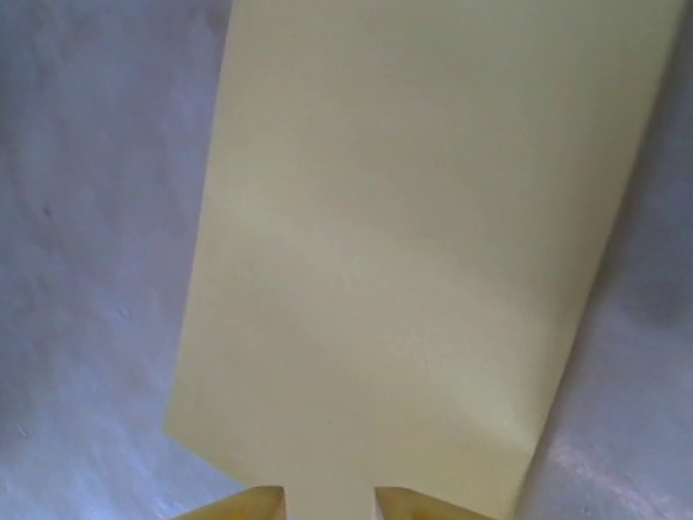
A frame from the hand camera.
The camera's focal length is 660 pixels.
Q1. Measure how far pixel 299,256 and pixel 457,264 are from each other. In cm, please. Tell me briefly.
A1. As the crow flies, pixel 299,256 to pixel 457,264 is 4.5 cm.

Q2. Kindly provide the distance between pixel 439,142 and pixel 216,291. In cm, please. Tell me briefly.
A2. As the crow flies, pixel 439,142 to pixel 216,291 is 8.4 cm.

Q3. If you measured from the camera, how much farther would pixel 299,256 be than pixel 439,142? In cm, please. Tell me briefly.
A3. The difference in camera distance, pixel 299,256 minus pixel 439,142, is 2.8 cm.

